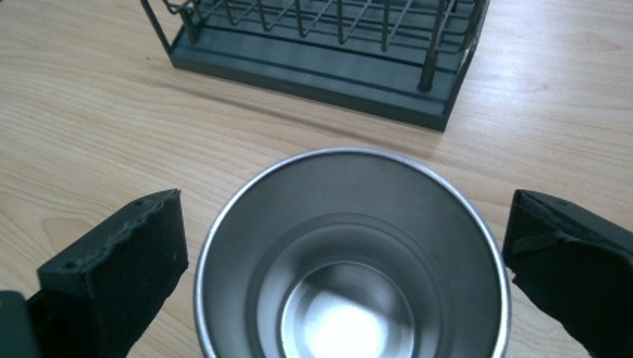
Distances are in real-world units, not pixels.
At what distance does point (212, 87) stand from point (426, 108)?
0.544 feet

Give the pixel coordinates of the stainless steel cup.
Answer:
[351,258]

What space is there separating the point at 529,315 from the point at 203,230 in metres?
0.172

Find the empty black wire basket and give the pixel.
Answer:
(321, 38)

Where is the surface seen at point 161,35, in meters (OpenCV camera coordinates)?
(-0.123, -0.115, 0.258)

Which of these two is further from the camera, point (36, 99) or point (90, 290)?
point (36, 99)

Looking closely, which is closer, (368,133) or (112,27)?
(368,133)

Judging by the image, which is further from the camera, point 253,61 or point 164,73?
point 164,73

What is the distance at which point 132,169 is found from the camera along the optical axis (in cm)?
22.2

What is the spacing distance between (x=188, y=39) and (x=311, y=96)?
12.1 cm

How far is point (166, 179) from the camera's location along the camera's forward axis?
0.214 metres

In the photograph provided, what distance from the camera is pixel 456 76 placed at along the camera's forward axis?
206 millimetres

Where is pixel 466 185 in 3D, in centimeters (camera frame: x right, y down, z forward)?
(8.8, 0.4, 18.9)

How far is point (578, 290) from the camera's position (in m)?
0.063

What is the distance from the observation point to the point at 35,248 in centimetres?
19.4

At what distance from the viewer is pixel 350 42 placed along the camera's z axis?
23.5cm

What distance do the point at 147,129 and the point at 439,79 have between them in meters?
0.211

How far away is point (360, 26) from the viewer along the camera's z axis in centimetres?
24.1

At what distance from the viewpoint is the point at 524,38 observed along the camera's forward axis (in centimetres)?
26.3
